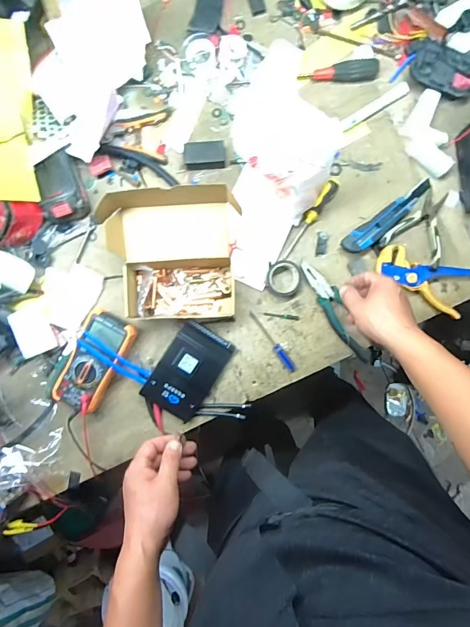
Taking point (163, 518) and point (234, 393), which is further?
point (234, 393)

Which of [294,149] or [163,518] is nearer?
[163,518]

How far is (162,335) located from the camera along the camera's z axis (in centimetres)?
67.4

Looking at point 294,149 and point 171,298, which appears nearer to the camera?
point 294,149

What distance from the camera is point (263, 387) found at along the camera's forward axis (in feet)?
2.180

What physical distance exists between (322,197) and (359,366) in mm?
871

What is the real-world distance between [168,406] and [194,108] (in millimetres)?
537

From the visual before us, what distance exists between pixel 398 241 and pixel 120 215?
0.478 meters

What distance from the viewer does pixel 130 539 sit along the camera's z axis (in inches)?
16.88

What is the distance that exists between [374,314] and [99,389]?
0.467 m

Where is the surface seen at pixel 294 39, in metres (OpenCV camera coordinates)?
(0.106, -0.492, 0.662)

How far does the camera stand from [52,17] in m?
0.595

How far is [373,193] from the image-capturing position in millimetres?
657

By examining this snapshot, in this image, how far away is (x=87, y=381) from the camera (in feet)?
2.071

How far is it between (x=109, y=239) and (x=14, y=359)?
266 mm

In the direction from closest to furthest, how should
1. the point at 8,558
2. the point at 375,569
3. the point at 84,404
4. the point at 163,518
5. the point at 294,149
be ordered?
the point at 375,569
the point at 163,518
the point at 294,149
the point at 84,404
the point at 8,558

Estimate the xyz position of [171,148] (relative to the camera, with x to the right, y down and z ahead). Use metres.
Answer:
(-0.116, -0.300, 0.670)

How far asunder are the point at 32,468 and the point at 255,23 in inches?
35.10

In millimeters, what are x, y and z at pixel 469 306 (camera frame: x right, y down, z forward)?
(726, -23, 1141)

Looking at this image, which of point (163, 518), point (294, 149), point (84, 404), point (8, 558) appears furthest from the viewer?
point (8, 558)

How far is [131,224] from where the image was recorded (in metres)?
0.608

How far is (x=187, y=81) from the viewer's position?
666 millimetres

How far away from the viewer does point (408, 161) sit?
65.4cm
